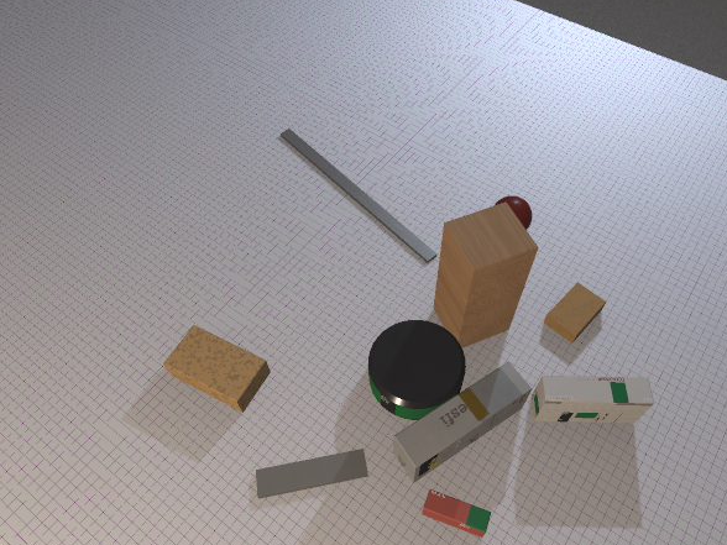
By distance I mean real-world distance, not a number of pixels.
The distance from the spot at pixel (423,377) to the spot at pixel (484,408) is 58 mm.
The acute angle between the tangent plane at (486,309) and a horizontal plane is 90 deg.
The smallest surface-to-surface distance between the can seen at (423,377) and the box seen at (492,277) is 5 mm.
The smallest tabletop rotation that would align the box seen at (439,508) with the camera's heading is 65 deg.
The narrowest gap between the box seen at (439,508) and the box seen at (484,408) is 14 mm.
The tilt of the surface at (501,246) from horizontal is 0 deg.
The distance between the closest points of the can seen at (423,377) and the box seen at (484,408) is 4 mm.
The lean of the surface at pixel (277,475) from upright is 90 deg.
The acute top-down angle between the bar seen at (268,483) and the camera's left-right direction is 10 deg.
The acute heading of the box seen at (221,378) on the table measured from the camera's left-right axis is 28 deg.
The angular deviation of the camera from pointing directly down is 34 deg.
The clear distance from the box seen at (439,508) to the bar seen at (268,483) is 51 mm.
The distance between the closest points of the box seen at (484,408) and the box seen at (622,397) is 9 mm.
